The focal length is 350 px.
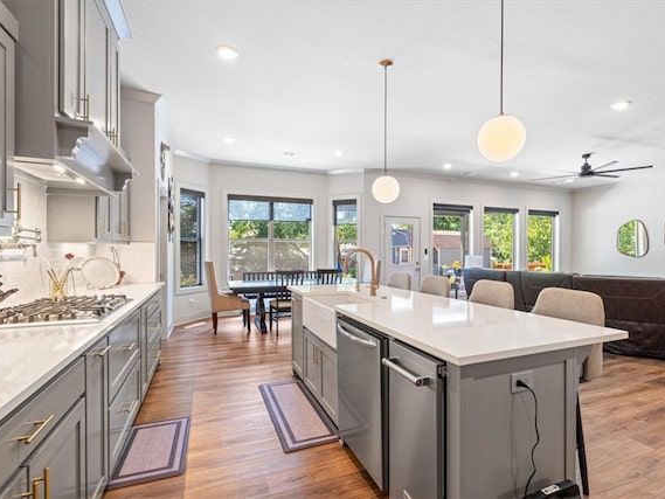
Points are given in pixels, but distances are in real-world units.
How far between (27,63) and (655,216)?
9.50 m

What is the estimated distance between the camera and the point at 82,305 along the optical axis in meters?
2.07

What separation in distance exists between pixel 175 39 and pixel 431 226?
221 inches

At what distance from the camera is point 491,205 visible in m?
7.69

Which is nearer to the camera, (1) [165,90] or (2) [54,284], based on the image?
(2) [54,284]

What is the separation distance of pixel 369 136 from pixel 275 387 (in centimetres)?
338

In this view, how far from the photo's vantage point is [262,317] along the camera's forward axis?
519cm

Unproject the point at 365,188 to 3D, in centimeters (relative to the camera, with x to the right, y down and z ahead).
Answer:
(63, -116, 667)

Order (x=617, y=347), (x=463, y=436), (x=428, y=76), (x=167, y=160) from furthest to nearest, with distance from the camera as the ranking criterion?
(x=167, y=160), (x=617, y=347), (x=428, y=76), (x=463, y=436)

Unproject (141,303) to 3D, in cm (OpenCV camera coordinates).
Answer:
(-134, 38, 253)

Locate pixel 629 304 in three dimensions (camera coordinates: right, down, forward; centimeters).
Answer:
(340, 63, 385)

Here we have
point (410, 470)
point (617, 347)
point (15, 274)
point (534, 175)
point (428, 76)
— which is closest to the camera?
point (410, 470)

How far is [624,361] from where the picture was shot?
370 centimetres

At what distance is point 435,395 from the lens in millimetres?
1249

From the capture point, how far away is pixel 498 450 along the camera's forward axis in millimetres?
1247

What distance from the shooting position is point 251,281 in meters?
5.69

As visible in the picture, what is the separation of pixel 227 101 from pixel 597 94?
3730 mm

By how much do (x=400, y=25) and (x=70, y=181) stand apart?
7.81 ft

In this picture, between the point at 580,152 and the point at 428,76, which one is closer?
the point at 428,76

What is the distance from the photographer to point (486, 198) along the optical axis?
764cm

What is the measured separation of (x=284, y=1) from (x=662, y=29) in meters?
2.58

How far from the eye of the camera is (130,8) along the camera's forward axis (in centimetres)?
234

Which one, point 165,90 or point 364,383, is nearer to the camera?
point 364,383
